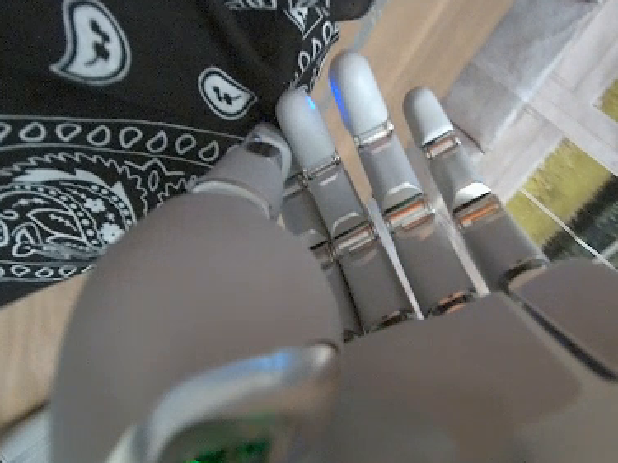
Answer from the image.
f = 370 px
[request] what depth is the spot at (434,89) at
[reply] Maybe 45.3 cm.
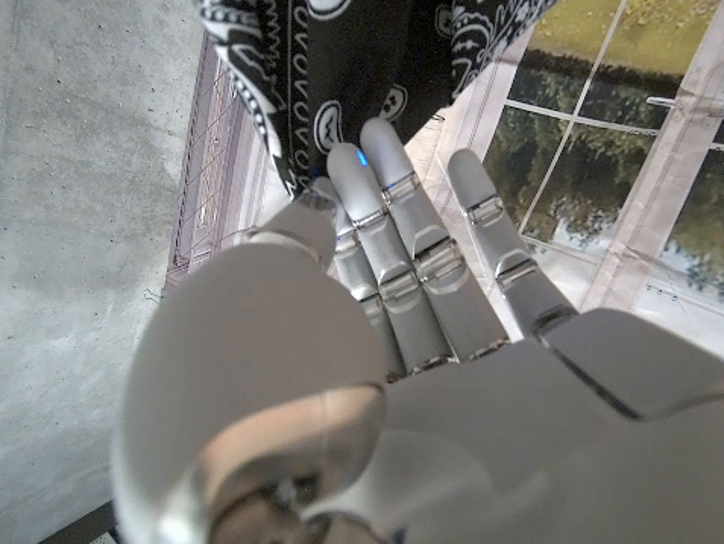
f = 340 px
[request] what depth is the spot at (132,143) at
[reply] Maybe 72.4 cm.
